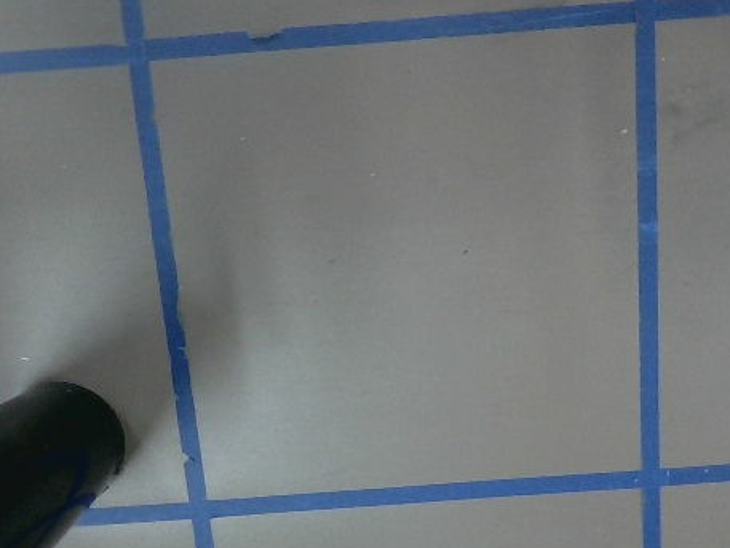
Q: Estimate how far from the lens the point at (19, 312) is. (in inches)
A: About 15.7 in.
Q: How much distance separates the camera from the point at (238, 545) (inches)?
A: About 16.2 in from the camera.
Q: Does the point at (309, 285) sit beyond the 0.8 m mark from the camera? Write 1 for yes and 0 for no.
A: 0
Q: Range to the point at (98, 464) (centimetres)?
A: Approximately 37.5 cm.
